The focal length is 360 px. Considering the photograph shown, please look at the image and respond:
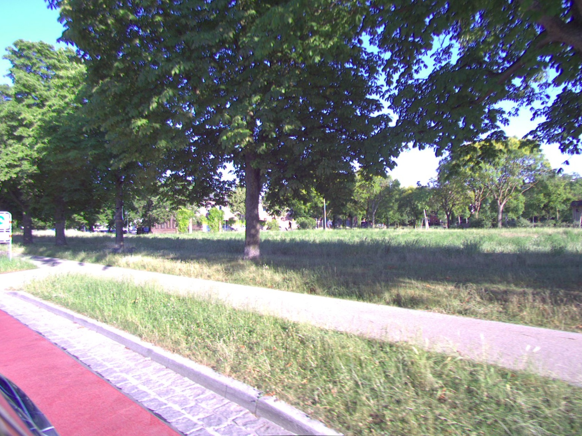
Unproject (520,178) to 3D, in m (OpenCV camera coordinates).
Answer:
(20.86, -3.49, 32.19)

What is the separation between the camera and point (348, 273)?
8.73 m

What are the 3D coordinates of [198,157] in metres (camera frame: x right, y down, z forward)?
(-3.28, -2.07, 13.00)

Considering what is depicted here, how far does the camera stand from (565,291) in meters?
5.67

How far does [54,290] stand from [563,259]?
42.5 ft

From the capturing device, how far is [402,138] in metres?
8.94

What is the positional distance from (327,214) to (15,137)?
34.6 meters

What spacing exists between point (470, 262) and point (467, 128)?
4.18 meters

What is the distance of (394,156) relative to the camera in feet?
31.0

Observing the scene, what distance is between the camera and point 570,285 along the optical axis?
5.90m

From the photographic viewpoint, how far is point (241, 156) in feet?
40.2

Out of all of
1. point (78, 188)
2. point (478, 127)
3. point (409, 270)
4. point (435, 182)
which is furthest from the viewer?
point (435, 182)

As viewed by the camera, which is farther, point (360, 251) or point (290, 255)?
point (290, 255)

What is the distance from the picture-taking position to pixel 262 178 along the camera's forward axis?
35.6ft

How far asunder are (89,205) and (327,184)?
2321cm

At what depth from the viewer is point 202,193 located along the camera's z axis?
15246 mm

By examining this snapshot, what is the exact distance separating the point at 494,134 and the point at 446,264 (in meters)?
4.45

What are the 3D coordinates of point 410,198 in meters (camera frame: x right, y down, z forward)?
(16.39, -2.55, 49.31)

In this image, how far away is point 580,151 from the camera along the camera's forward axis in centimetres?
1110

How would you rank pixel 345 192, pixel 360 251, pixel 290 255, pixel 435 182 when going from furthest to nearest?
1. pixel 435 182
2. pixel 290 255
3. pixel 360 251
4. pixel 345 192

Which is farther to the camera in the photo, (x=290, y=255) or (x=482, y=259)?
(x=290, y=255)

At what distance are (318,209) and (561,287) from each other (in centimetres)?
4511

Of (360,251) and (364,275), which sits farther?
(360,251)
